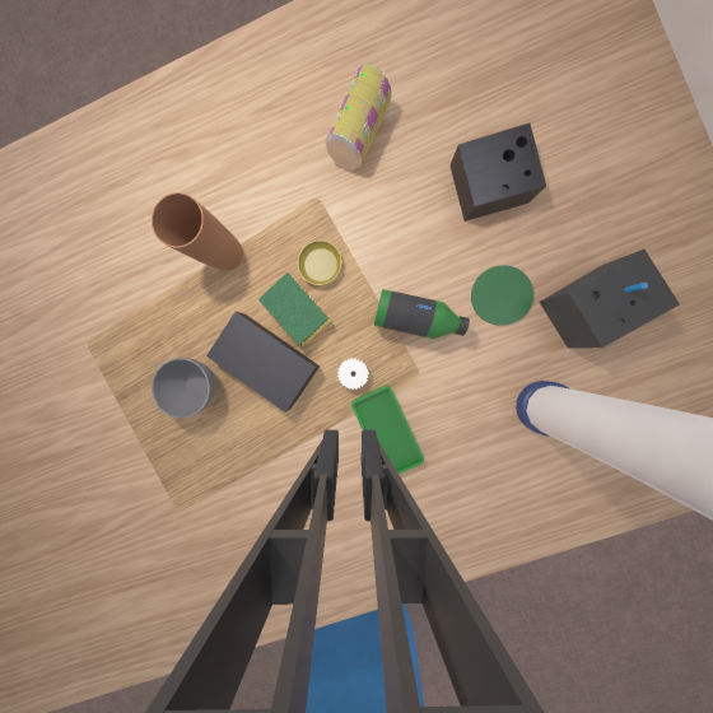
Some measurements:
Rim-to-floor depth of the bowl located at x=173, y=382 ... 4.9 centimetres
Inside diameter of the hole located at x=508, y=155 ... 1.9 centimetres
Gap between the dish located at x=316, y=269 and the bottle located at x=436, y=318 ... 8.3 centimetres
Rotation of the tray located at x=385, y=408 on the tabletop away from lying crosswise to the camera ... 65 degrees
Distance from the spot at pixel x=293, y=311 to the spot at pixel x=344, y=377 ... 14.2 centimetres
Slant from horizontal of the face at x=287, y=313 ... 0 degrees
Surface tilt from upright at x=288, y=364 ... 90 degrees
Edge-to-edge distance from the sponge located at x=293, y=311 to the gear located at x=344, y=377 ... 7.0 centimetres
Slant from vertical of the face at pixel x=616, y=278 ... 90 degrees
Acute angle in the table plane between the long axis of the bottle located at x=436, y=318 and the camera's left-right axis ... 13 degrees
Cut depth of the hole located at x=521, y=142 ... 1.2 centimetres
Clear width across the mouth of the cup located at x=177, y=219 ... 7.2 centimetres
